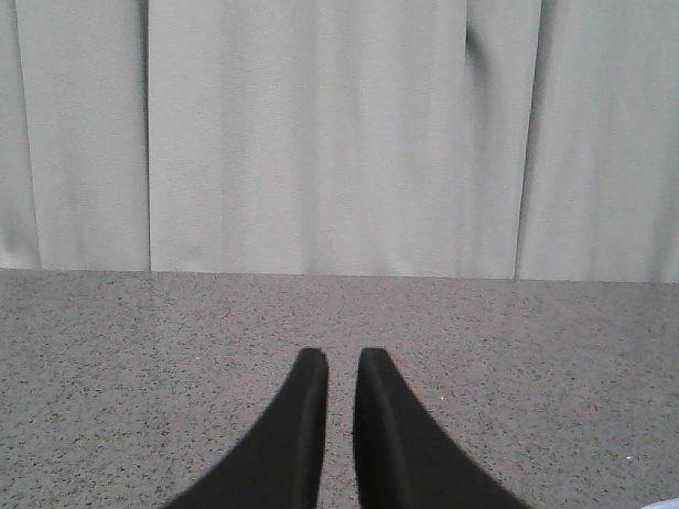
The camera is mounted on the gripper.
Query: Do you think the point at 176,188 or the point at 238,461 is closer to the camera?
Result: the point at 238,461
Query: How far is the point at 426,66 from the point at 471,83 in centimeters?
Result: about 6.0 centimeters
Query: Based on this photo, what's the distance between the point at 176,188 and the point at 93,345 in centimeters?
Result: about 19.2 centimeters
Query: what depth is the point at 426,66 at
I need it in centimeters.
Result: about 56.9 centimeters
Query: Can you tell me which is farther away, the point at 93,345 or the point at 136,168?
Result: the point at 136,168
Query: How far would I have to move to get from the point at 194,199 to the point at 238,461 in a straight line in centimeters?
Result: about 54.9 centimeters
